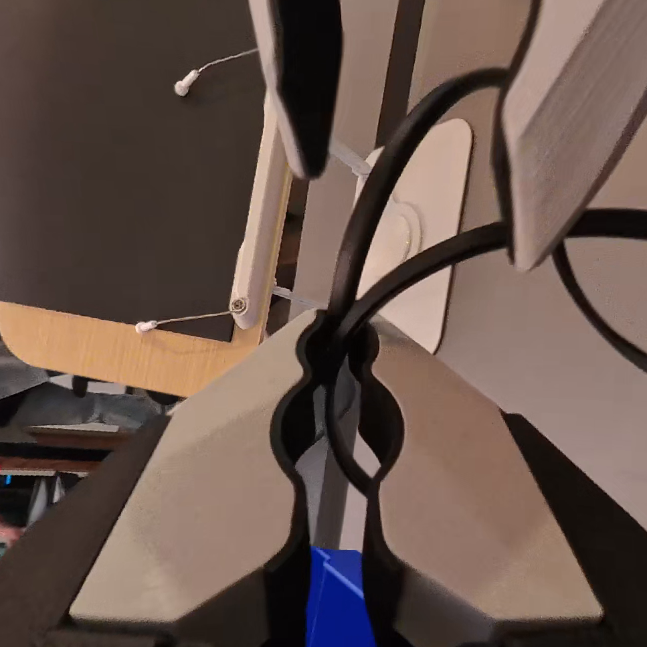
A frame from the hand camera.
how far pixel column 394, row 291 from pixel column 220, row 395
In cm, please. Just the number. 4.1
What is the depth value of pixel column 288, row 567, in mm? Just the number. 68
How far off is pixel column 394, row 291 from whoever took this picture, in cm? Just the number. 11.3
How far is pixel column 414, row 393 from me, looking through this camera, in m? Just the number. 0.099
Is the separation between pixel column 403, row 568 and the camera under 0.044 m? no
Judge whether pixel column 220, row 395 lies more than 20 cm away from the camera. no
